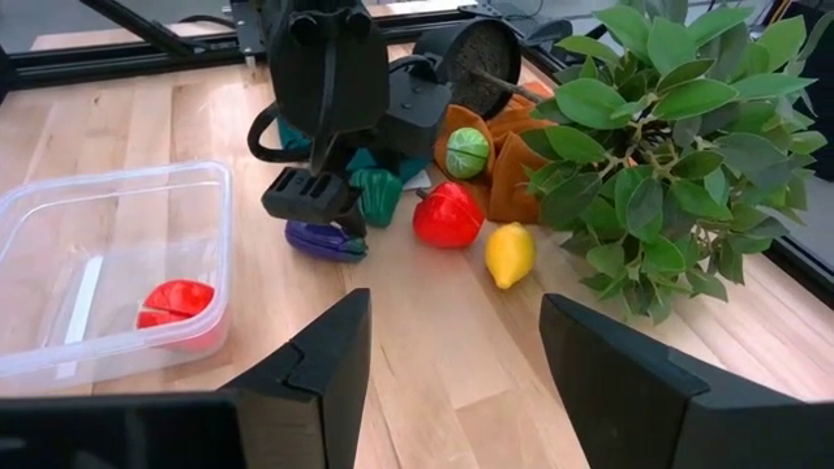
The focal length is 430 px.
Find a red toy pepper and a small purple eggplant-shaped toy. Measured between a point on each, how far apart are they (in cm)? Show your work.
Red toy pepper: at (447, 214), depth ≈ 36.8 cm
Small purple eggplant-shaped toy: at (326, 241), depth ≈ 36.6 cm
Gap across the image ≈ 10.7 cm
Depth gap = 36.8 − 36.6 = 0.2 cm
Straight-line distance = √(gap across the image² + depth gap²) = √(10.7² + 0.2²) = 10.7 cm
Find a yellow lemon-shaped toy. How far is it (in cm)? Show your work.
Location: (510, 254)
Opposite edges: (497, 227), (522, 277)
Size in the image = √((522 − 497)² + (277 − 227)²) = 56 px
Real size ≈ 4.8 cm
Distance from the camera = focal length × real size / size in the image = 430 × 4.8 / 56 = 36.9 cm
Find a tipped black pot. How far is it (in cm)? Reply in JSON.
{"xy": [476, 55], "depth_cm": 50.2}
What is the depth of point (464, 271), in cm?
37.8
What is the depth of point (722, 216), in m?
0.240
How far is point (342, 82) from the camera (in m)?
0.217
